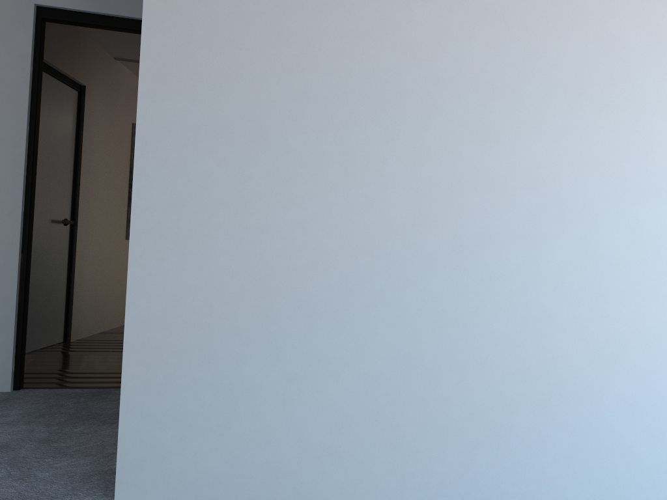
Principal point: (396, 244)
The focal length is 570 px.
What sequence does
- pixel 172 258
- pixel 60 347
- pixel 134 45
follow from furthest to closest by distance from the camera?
pixel 134 45, pixel 60 347, pixel 172 258

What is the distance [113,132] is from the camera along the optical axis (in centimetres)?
526

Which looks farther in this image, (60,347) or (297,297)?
(60,347)

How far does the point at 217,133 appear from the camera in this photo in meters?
1.86

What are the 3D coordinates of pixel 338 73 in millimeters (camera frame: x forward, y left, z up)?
(1901, 192, 568)

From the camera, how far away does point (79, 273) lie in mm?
4744

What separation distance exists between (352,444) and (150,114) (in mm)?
1256

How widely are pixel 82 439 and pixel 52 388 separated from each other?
3.23 feet

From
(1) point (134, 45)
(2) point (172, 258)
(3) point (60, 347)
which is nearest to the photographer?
(2) point (172, 258)

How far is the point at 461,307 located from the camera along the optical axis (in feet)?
6.31

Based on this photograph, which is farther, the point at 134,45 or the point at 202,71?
the point at 134,45

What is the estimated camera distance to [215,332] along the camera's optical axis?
1852 millimetres

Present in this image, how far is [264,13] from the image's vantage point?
74.1 inches

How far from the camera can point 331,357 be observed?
6.18ft

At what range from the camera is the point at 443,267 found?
1.92 metres

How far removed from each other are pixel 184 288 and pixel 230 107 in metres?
0.61

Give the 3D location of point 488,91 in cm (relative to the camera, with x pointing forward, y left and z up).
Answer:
(194, -31, 52)

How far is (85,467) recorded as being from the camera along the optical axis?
2081 mm

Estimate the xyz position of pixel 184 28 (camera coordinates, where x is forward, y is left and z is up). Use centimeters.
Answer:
(186, 69, 70)

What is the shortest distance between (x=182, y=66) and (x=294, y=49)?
365mm

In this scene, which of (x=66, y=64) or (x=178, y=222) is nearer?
(x=178, y=222)

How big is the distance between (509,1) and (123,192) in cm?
473

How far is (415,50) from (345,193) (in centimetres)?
54
